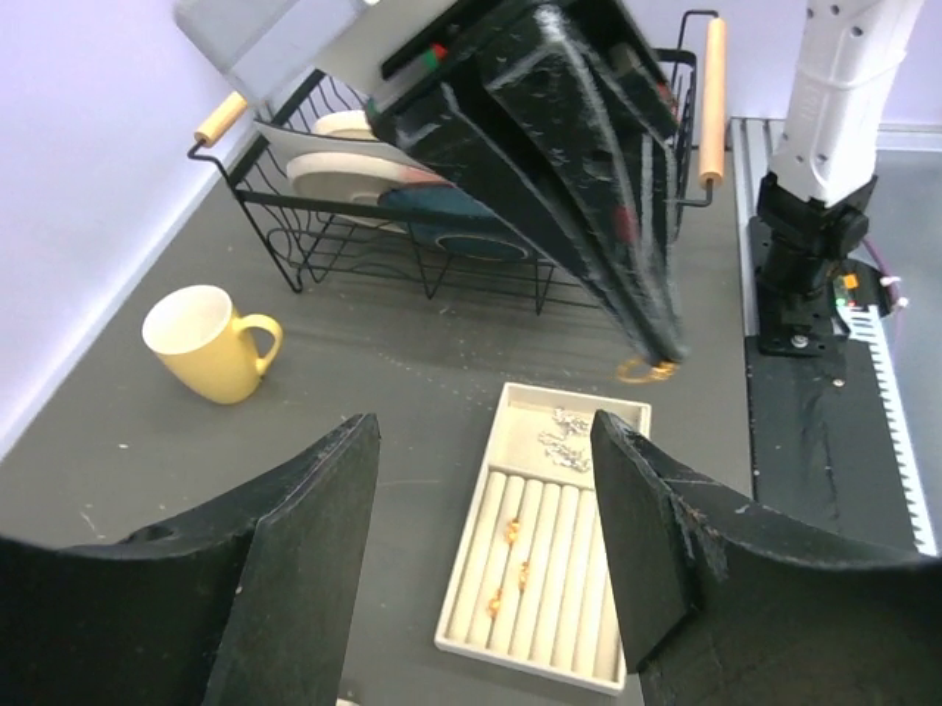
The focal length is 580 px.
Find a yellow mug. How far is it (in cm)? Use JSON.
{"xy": [195, 330], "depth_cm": 53.9}
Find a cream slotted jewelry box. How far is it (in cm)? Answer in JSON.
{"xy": [527, 606], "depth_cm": 42.7}
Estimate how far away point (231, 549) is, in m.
0.067
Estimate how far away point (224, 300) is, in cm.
52.8
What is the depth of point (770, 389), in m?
0.534
